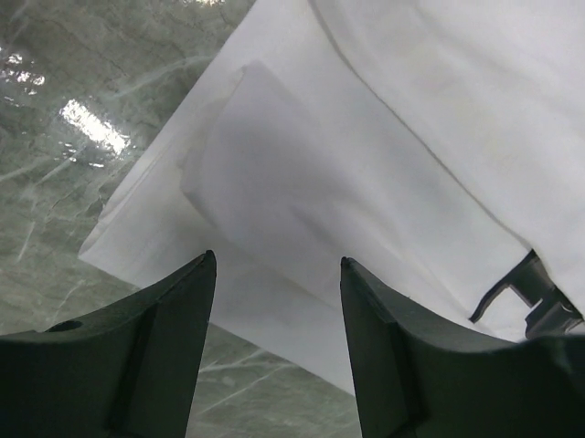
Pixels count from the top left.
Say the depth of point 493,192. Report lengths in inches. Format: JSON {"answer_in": 7.3}
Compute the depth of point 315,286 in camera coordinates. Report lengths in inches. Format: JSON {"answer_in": 7.2}
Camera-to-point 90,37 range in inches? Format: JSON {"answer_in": 4.7}
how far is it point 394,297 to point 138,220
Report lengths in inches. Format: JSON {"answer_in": 4.3}
